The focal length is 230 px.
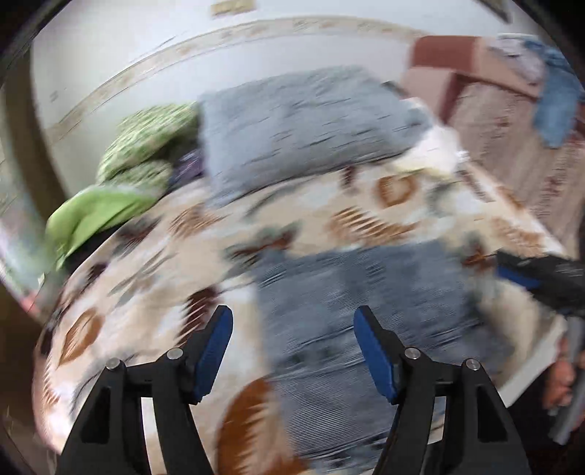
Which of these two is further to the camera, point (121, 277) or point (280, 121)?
point (280, 121)

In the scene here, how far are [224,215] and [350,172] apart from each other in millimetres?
332

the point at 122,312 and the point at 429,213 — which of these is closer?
the point at 122,312

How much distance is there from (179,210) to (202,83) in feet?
1.96

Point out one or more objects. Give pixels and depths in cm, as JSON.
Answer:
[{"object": "pants", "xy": [329, 304], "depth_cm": 21.5}, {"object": "leaf-patterned blanket", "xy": [146, 285], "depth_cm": 34.0}]

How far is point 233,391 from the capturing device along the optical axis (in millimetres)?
203

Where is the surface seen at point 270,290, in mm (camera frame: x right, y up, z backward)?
(-24, -43, -243)

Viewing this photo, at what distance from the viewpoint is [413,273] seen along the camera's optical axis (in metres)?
0.23

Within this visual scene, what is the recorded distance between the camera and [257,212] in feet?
1.55

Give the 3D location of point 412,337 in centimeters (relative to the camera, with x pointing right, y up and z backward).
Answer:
(11.4, -8.1, -17.7)

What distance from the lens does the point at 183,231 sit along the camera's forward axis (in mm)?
456

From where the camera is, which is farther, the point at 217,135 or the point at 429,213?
the point at 217,135

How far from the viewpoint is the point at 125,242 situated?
470 mm

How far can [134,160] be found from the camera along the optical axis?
490 millimetres

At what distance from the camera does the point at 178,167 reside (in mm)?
635

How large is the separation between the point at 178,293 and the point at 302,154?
0.41 metres

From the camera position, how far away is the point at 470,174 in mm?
477

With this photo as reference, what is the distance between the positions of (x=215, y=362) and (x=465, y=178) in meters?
0.69
